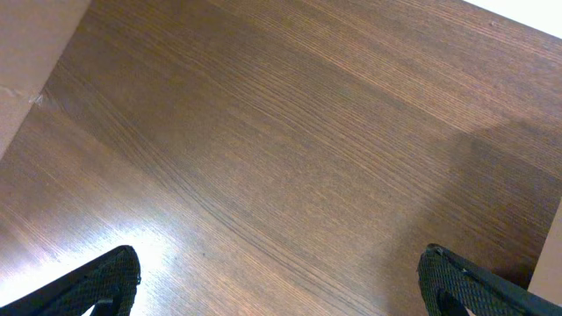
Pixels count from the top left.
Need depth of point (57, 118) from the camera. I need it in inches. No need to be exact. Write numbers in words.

Nineteen inches.

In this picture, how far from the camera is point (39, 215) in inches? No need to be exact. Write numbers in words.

Eighteen inches.

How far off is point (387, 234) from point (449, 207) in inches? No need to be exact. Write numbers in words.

Three inches.

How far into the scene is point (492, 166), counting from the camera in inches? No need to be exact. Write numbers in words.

Thirteen inches.

